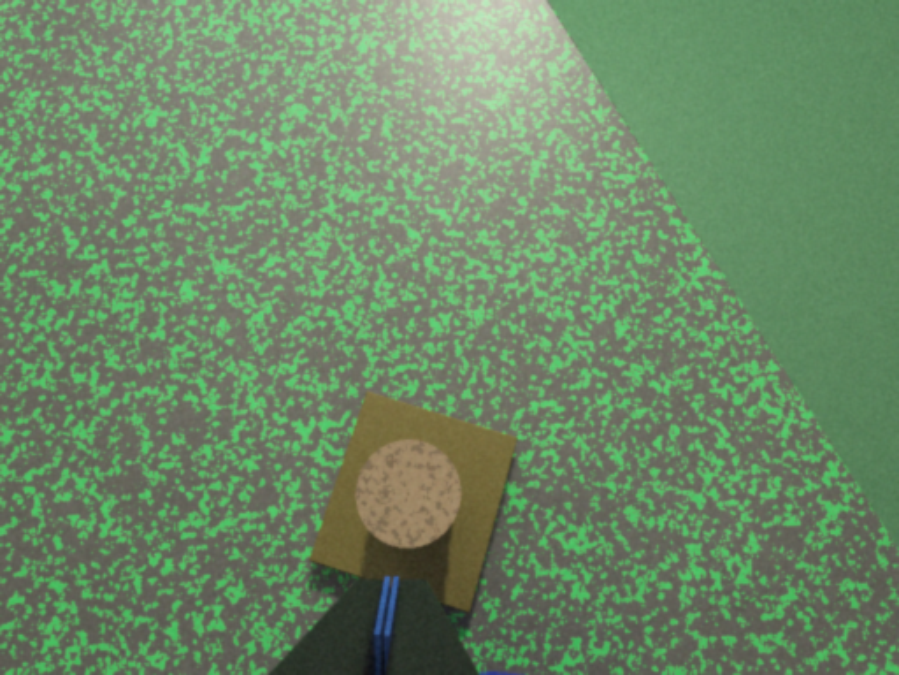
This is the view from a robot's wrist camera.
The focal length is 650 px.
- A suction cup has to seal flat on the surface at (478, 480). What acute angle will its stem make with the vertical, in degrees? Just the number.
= 0
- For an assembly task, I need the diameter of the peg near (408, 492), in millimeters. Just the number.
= 31
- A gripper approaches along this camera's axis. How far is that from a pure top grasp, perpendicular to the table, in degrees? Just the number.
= 14
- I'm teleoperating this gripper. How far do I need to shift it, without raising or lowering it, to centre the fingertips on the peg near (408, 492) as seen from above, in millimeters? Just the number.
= 22
